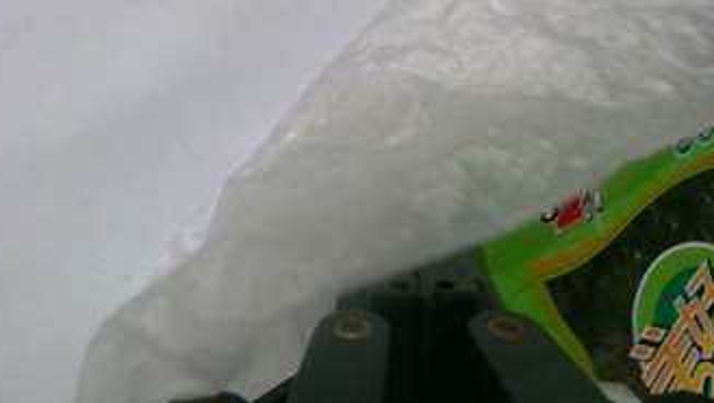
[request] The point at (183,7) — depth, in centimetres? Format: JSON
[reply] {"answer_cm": 11.6}
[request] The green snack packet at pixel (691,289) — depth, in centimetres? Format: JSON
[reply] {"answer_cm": 11.4}
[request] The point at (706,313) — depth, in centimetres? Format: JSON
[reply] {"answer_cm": 11.3}
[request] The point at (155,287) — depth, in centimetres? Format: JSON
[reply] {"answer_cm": 8.5}
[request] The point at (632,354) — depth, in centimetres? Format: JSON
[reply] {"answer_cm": 10.5}
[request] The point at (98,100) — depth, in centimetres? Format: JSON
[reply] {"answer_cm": 10.5}
